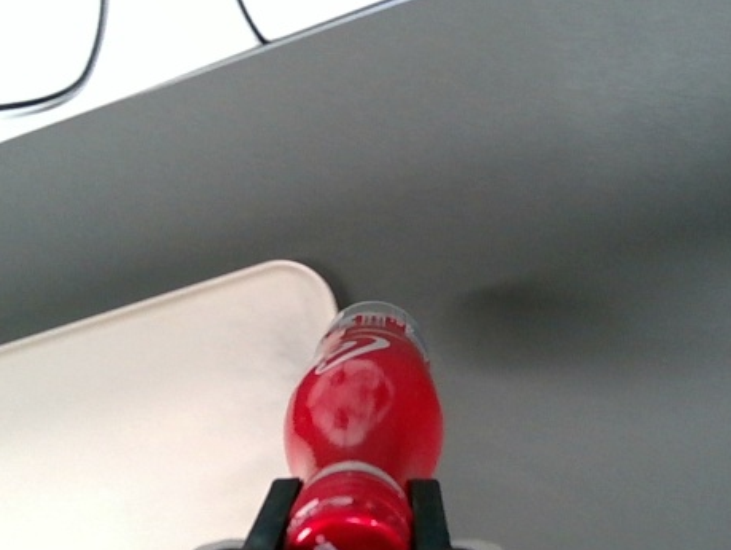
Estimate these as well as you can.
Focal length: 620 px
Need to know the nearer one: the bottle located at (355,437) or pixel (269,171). The bottle located at (355,437).
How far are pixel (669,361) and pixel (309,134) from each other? ~10 inches.
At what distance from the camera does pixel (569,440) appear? ~15 inches.
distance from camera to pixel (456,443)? ~15 inches.
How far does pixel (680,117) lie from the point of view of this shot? ~14 inches.
